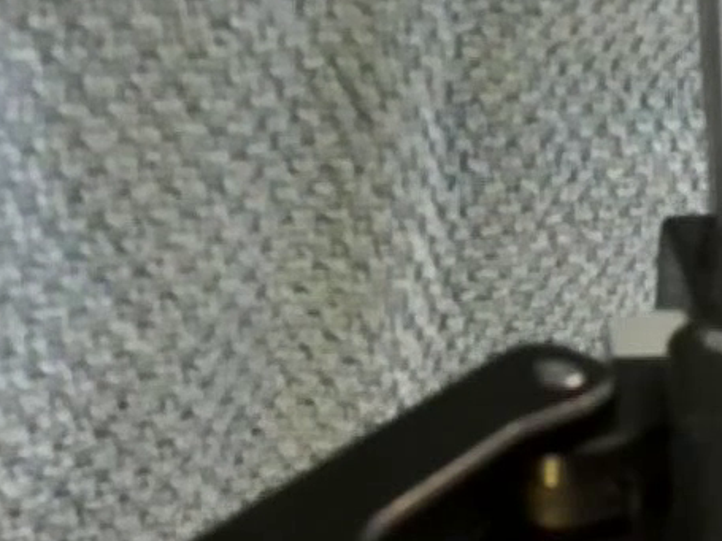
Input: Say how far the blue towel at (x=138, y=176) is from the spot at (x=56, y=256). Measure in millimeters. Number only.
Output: 14
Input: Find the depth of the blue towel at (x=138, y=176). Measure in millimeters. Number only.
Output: 154
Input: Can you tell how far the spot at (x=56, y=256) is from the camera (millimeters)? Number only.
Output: 153
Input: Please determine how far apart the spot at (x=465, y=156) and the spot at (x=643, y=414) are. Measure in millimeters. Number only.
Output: 64
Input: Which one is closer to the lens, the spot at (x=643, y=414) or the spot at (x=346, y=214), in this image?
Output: spot at (x=643, y=414)
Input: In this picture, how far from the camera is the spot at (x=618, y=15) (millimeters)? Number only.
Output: 177
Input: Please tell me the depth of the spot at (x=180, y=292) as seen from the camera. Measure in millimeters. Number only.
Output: 162
